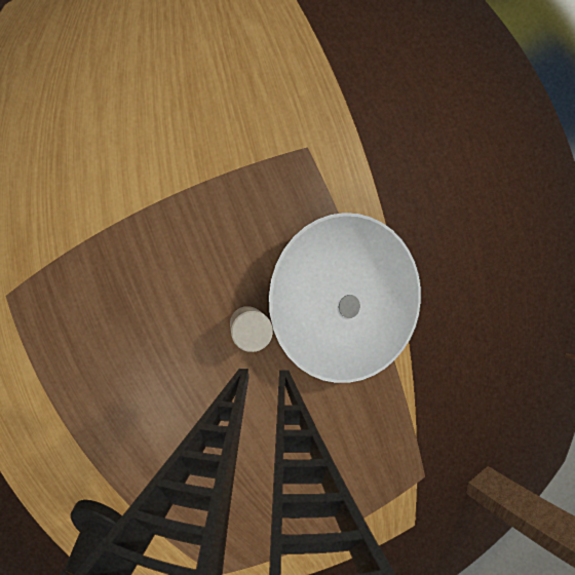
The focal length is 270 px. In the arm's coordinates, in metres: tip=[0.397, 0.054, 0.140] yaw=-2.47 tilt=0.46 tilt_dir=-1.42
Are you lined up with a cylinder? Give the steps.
Cylinder: at (251, 329)
Where the gripper would land: (246, 336)
Offset right in the picture ≈ 0.003 m
Offset up in the picture ≈ 0.005 m
Picture right, in the arm's axes = (cos(yaw), sin(yaw)) = (cos(-2.47), sin(-2.47)) = (-0.783, -0.622)
Picture up, in the arm's axes = (-sin(yaw), cos(yaw)) = (0.622, -0.783)
Move = offset right × picture right + offset up × picture up = 0.003 × (-0.783, -0.622) + 0.005 × (0.622, -0.783) = (0.001, -0.006) m
Target = tip + move = (0.397, 0.054) + (0.001, -0.006) = (0.398, 0.048) m
Length of the move = √(0.001² + (-0.006)²) = 0.006 m
Lined up (within 0.02 m)? 0.006 < 0.02, so yes
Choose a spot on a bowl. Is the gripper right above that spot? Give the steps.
Bowl: at (335, 274)
Where the gripper would land: (246, 336)
Offset right in the picture ≈ 0.091 m
Offset up in the picture ≈ 0.052 m
Picture right, in the arm's axes = (cos(yaw), sin(yaw)) = (cos(-2.47), sin(-2.47)) = (-0.783, -0.622)
Picture up, in the arm's axes = (-sin(yaw), cos(yaw)) = (0.622, -0.783)
Move = offset right × picture right + offset up × picture up = 0.091 × (-0.783, -0.622) + 0.052 × (0.622, -0.783) = (-0.039, -0.097) m
Target = tip + move = (0.397, 0.054) + (-0.039, -0.097) = (0.358, -0.043) m
Length of the move = √((-0.039)² + (-0.097)²) = 0.105 m
Lined up (within 0.02 m)? 0.105 ≥ 0.02, so no
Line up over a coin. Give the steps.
Coin: at (349, 306)
Where the gripper would land: (246, 336)
Offset right in the picture ≈ 0.107 m
Offset up in the picture ≈ 0.019 m
Picture right, in the arm's axes = (cos(yaw), sin(yaw)) = (cos(-2.47), sin(-2.47)) = (-0.783, -0.622)
Picture up, in the arm's axes = (-sin(yaw), cos(yaw)) = (0.622, -0.783)
Move = offset right × picture right + offset up × picture up = 0.107 × (-0.783, -0.622) + 0.019 × (0.622, -0.783) = (-0.072, -0.081) m
Target = tip + move = (0.397, 0.054) + (-0.072, -0.081) = (0.325, -0.027) m
Length of the move = √((-0.072)² + (-0.081)²) = 0.108 m
Lined up already (within 0.02 m)? 0.108 ≥ 0.02, so no
